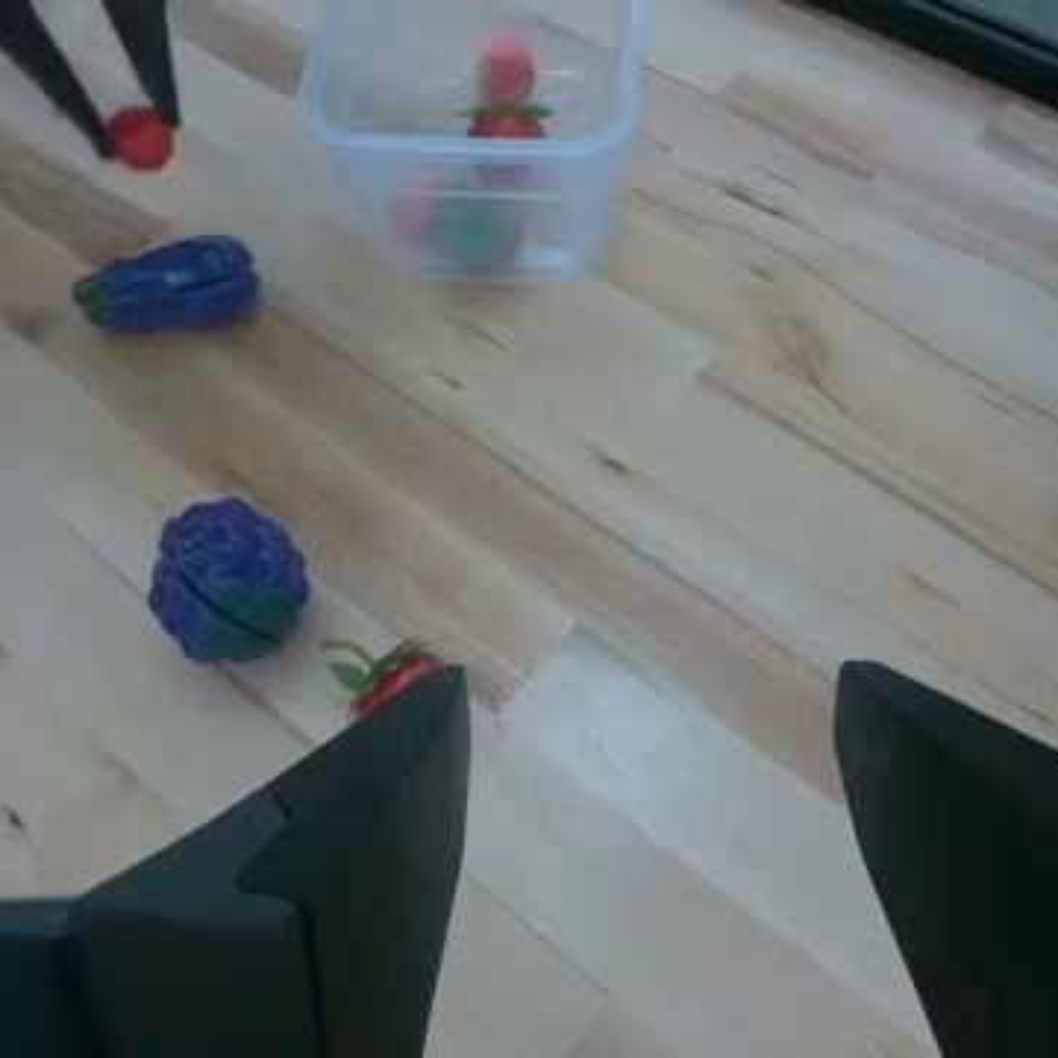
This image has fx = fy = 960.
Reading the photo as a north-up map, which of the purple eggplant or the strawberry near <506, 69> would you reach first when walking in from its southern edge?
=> the purple eggplant
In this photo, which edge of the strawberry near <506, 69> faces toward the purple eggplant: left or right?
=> left
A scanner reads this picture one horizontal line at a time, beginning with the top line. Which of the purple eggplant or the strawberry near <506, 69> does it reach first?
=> the strawberry
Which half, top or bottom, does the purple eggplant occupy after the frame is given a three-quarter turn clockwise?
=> bottom
